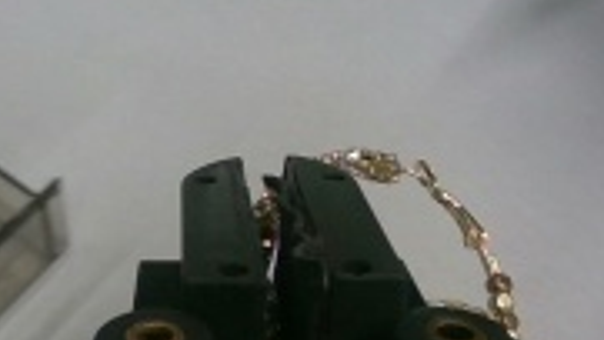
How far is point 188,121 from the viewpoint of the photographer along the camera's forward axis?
8.80 inches

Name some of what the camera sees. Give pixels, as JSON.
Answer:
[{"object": "gold chain bracelet", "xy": [465, 228]}]

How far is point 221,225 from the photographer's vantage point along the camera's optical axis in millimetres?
91

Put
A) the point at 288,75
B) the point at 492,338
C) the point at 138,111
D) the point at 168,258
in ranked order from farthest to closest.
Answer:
1. the point at 288,75
2. the point at 138,111
3. the point at 168,258
4. the point at 492,338

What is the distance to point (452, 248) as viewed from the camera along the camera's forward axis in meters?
0.21

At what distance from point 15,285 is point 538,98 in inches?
7.00

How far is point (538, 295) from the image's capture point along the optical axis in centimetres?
20.6

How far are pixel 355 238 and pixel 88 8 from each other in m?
0.19

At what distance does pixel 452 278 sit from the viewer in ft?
0.67

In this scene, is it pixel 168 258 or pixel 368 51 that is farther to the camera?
pixel 368 51

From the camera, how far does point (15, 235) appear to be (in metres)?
0.16

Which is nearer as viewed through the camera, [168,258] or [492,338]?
[492,338]

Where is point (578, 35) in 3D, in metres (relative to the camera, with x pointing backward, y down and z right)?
(-0.279, -0.048, 0.097)

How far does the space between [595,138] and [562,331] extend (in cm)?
7.5

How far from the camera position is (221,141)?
0.724 feet

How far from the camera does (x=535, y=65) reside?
265 mm

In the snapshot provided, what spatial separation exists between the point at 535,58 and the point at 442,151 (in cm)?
6.0

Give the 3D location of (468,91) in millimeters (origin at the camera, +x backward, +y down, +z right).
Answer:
(-251, -26, 54)
